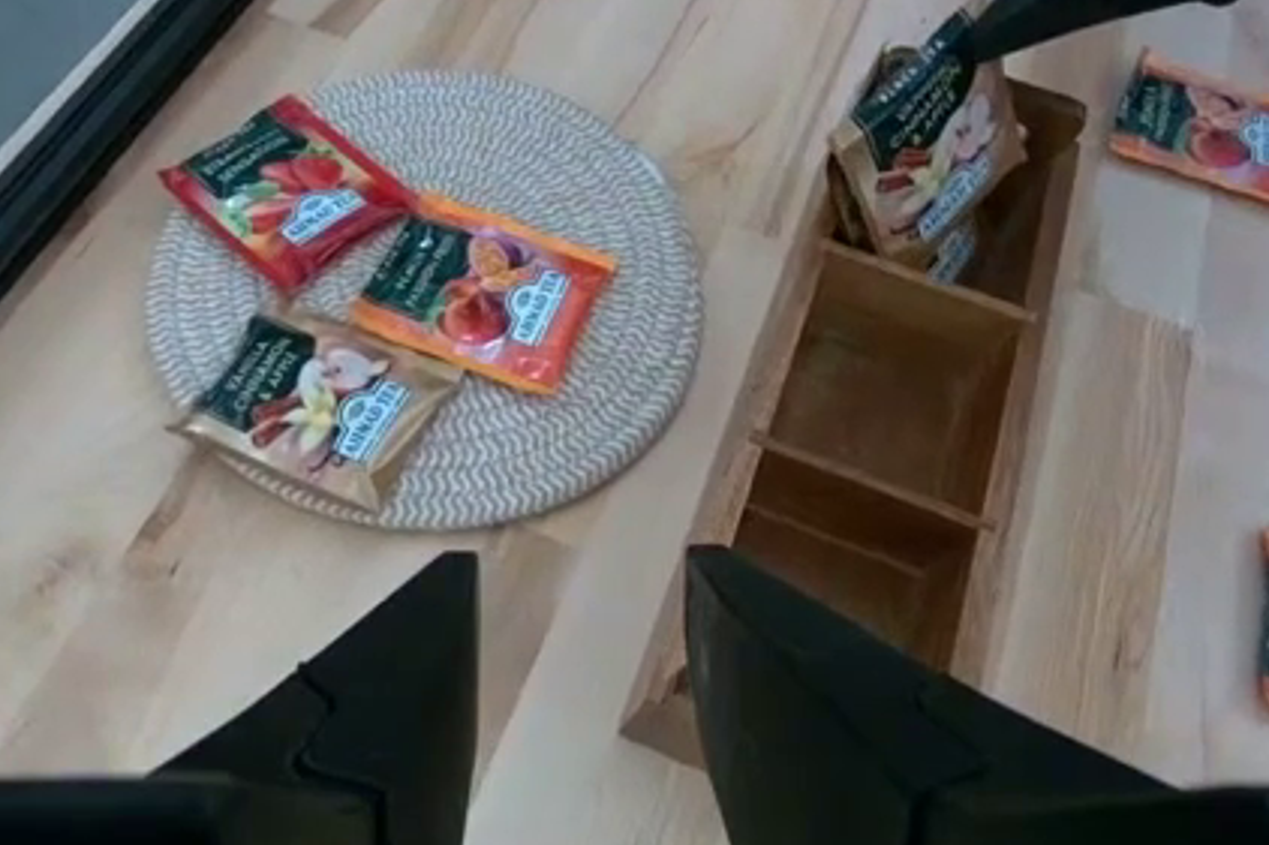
> Between the tea packet seen at (323, 401) and the long brown wooden three-compartment tray seen at (924, 338), what's the distance? I need it in centimetres.
Roughly 20.1 cm in a straight line.
> How much jaw opening does the tea packet seen at (323, 401) require? I need it in centimetres.
It's about 6.9 cm across.
> I'd like the distance from the camera to the tea packet seen at (323, 401). I need it in centimetres.
I'd say 31.7 cm.
